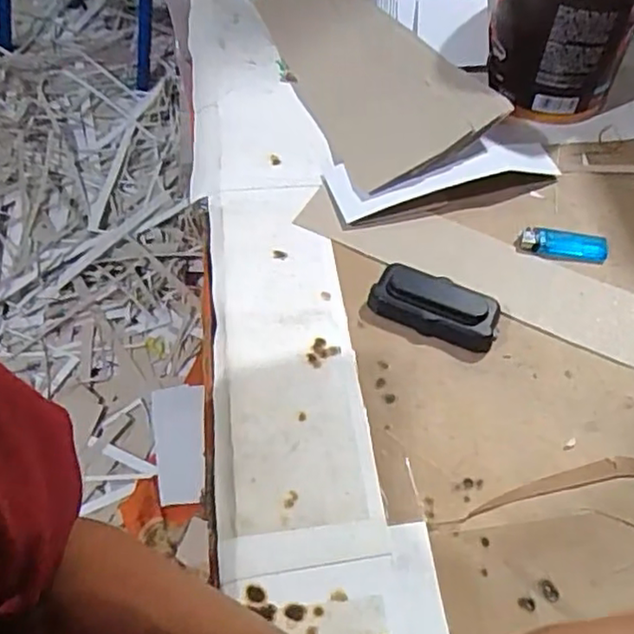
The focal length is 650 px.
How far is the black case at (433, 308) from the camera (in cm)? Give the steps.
Edges: (371, 286), (496, 328)
Physical size ~ 11.0 cm
Size in the image = sqrt((496 - 371)**2 + (328 - 286)**2) = 132 px
Depth = focal length * physical size / size in the image = 650 * 11.0 / 132 = 54.2 cm
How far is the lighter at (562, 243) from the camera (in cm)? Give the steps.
Edges: (516, 239), (608, 252)
Physical size ~ 8.6 cm
Size in the image = sqrt((608 - 516)**2 + (252 - 239)**2) = 93 px
Depth = focal length * physical size / size in the image = 650 * 8.6 / 93 = 60.1 cm
